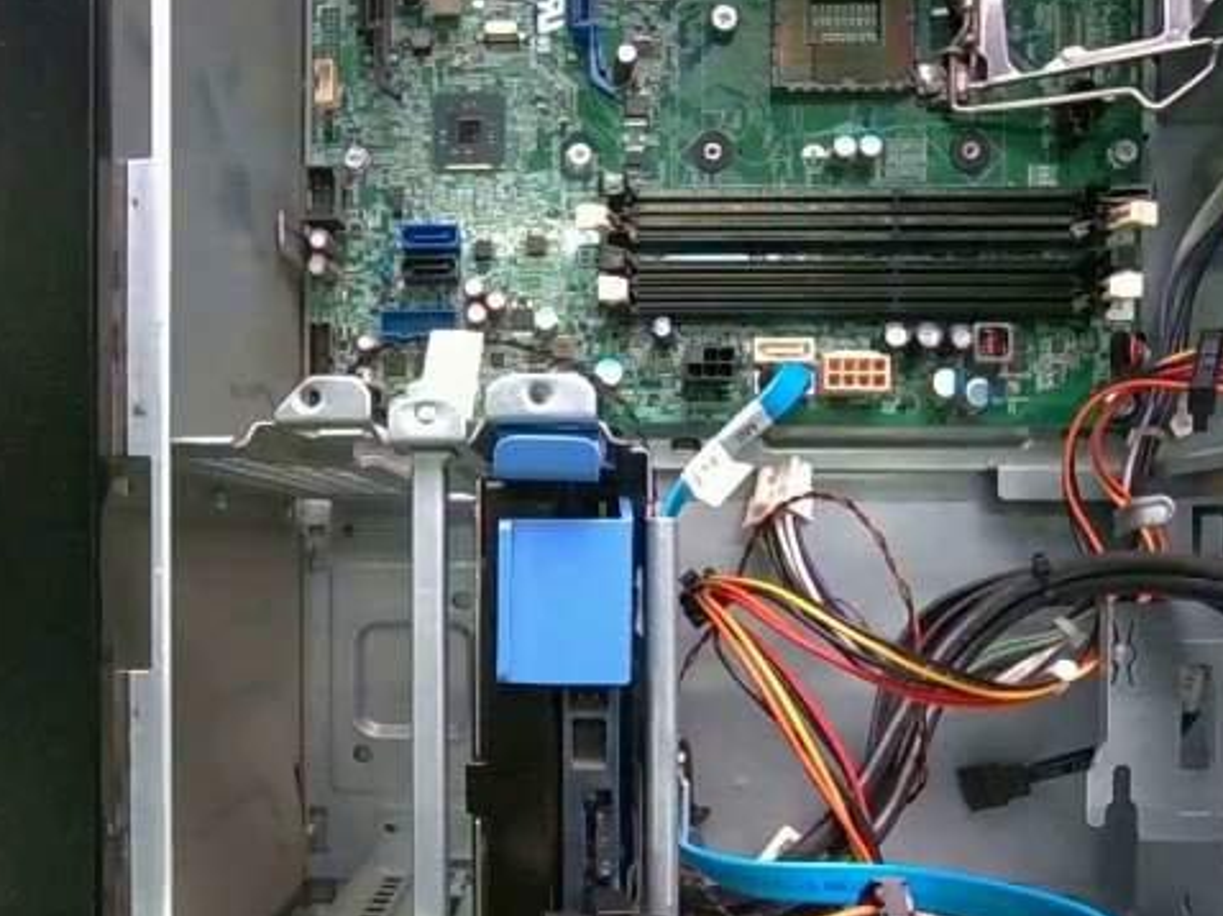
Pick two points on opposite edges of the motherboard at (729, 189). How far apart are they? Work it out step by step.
True size ≈ 23.6 cm
Edge pixels: (308, 189), (1134, 189)
Apparent size = 1134 - 308 = 826 px
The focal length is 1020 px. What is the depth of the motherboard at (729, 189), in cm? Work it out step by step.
Depth = focal length * true size / apparent size = 1020 * 23.6 / 826 = 29.1 cm
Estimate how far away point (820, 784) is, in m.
0.238
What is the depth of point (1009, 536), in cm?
30.7
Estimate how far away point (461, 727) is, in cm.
16.6
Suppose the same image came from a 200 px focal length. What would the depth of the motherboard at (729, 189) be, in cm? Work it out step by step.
Depth = focal length * true size / apparent size = 200 * 23.6 / 826 = 5.7 cm
